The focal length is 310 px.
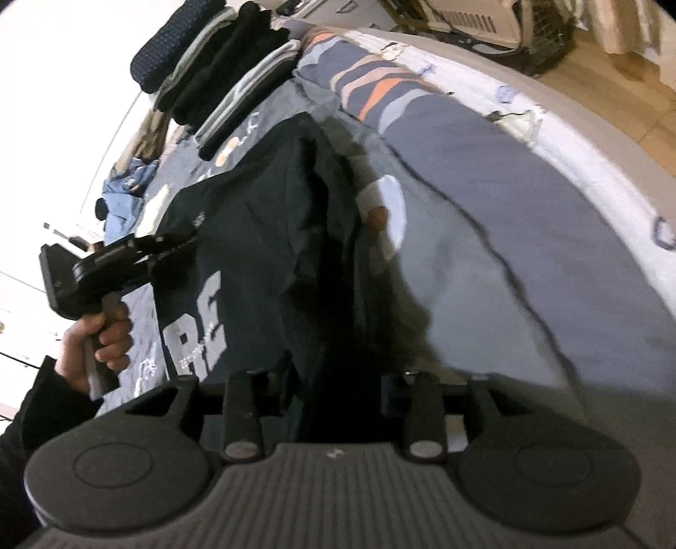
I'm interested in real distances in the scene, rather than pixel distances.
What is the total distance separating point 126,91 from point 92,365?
5.968 feet

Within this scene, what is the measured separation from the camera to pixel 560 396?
9.5 centimetres

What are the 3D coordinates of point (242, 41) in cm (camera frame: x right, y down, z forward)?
(-20.4, -53.9, 52.3)

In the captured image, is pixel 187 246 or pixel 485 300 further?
pixel 187 246

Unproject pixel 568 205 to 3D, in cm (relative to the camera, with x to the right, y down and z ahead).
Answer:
(12.1, -4.0, 12.6)

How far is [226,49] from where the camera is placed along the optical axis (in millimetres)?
523

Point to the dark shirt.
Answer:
[262,254]

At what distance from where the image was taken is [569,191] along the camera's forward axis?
5.06 inches

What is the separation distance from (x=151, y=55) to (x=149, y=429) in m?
0.868

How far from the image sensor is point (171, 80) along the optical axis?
560 mm

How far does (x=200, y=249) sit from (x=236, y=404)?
0.295 m

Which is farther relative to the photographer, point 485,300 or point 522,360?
point 485,300

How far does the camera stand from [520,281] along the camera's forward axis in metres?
0.129

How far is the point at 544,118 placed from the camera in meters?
0.159

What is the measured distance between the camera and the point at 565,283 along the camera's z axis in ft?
0.375

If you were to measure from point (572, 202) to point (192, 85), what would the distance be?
2.469 feet

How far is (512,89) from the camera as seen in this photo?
188 millimetres

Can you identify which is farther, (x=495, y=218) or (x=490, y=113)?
(x=490, y=113)
